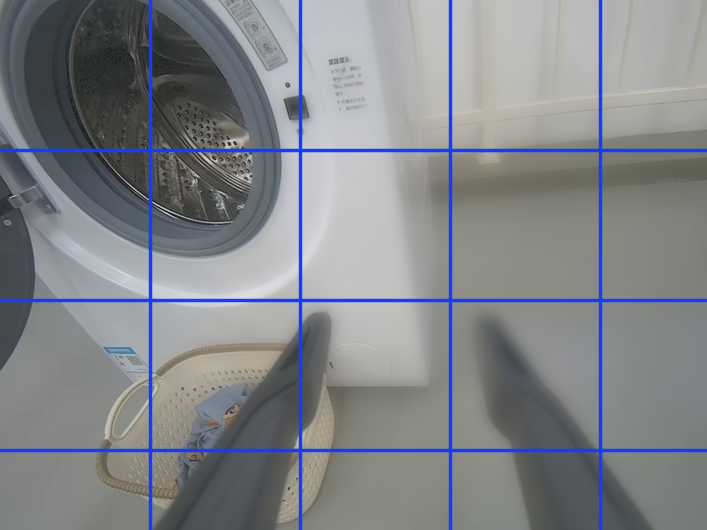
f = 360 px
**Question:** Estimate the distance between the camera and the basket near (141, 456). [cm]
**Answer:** That's 51.9cm.

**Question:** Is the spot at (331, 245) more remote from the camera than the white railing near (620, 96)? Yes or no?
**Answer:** No

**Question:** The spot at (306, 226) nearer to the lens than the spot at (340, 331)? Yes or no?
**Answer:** Yes

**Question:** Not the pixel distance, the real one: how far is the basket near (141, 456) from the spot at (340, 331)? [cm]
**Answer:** Approximately 31.7cm.

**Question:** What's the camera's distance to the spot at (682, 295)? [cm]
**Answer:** Depth: 60.1cm.

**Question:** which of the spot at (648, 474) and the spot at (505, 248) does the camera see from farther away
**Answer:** Looks like the spot at (505, 248).

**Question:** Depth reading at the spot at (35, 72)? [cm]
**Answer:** Approximately 42.0cm.

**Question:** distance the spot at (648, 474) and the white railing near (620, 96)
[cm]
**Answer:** Around 97.8cm, point to point.

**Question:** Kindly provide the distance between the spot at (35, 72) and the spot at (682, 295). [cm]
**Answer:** About 101.0cm apart.

